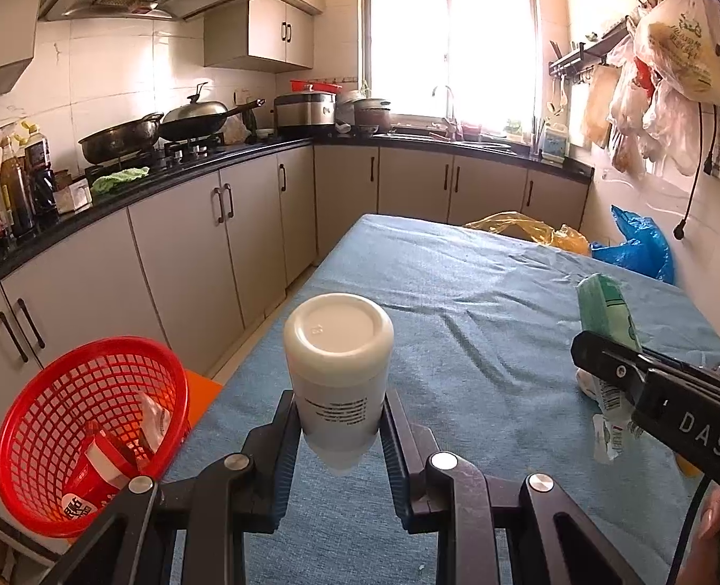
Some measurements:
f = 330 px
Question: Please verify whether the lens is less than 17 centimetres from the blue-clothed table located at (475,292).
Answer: No

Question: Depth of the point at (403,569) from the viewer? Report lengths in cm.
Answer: 11.8 centimetres

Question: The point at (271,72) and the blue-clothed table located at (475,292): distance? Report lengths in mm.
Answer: 2260 millimetres

